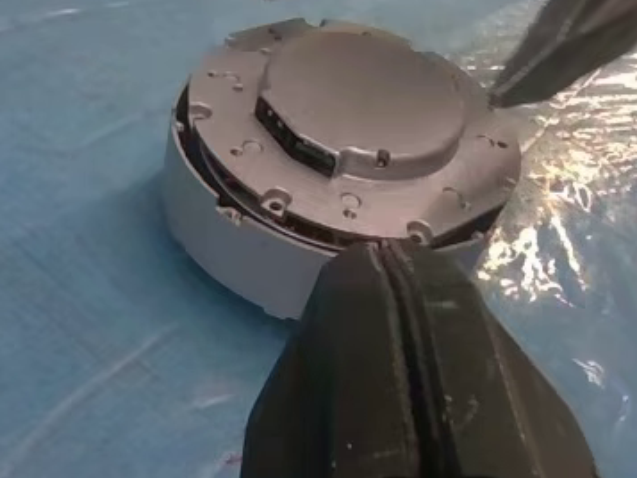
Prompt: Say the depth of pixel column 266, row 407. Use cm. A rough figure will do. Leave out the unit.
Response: 7

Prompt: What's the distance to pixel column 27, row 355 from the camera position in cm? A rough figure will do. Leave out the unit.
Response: 16

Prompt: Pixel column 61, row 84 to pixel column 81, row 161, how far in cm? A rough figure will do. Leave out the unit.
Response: 4

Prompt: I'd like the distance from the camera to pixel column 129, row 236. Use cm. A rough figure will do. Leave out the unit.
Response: 19

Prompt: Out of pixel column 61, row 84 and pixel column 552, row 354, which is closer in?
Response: pixel column 552, row 354

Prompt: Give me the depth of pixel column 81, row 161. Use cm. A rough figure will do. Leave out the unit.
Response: 21

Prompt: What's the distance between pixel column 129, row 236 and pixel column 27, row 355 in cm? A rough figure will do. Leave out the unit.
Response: 5

